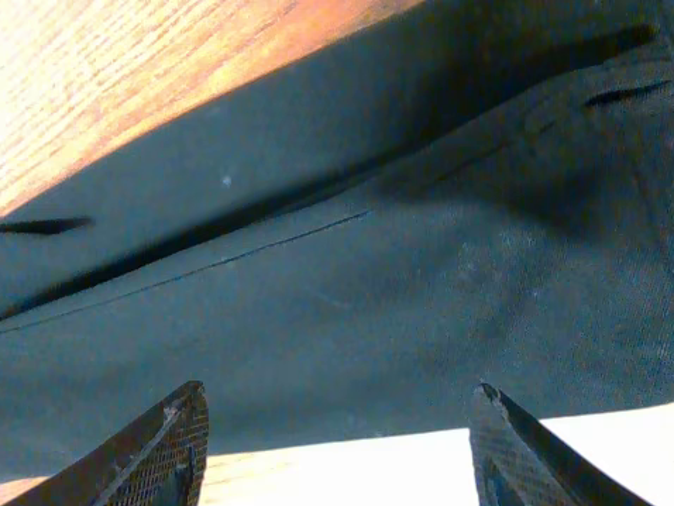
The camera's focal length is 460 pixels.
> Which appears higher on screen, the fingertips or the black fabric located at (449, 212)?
the black fabric located at (449, 212)
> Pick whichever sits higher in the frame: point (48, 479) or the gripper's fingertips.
the gripper's fingertips
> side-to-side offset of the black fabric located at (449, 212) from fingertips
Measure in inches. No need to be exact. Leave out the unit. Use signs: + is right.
2
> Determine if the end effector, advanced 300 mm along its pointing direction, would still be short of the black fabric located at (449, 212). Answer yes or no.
no
